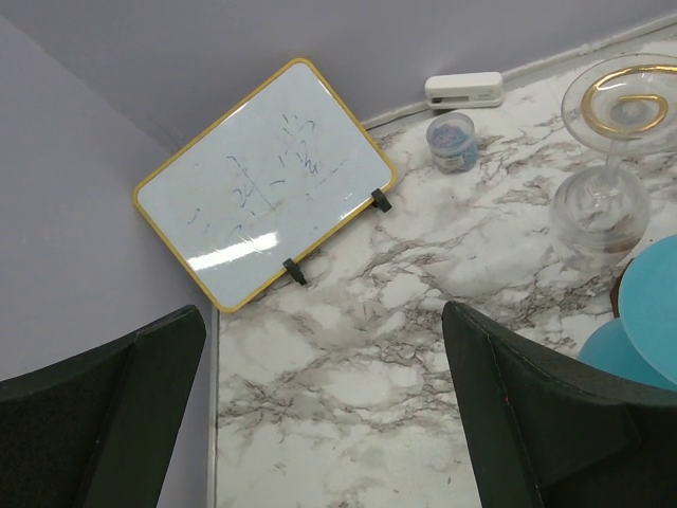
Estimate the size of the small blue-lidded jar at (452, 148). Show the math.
Actual size: about 7.3 cm
Edge pixels: (447, 114), (456, 171)
Apparent size = sqrt((456 - 447)^2 + (171 - 114)^2) = 58 px
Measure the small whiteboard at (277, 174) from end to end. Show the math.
Actual size: about 29.8 cm
Edge pixels: (177, 256), (353, 114)
Apparent size = sqrt((353 - 177)^2 + (256 - 114)^2) = 226 px
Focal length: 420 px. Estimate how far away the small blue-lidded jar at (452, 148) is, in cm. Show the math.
Depth = focal length * actual size / apparent size = 420 * 7.3 / 58 = 52.9 cm
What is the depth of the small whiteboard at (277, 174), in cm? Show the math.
Depth = focal length * actual size / apparent size = 420 * 29.8 / 226 = 55.4 cm
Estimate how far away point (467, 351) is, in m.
0.12
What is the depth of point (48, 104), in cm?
47.0
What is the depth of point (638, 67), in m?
0.23
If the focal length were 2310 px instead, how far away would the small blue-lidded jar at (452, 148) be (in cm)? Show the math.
Depth = focal length * actual size / apparent size = 2310 * 7.3 / 58 = 290.7 cm
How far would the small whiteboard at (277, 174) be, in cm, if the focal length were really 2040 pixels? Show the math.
Depth = focal length * actual size / apparent size = 2040 * 29.8 / 226 = 269.0 cm
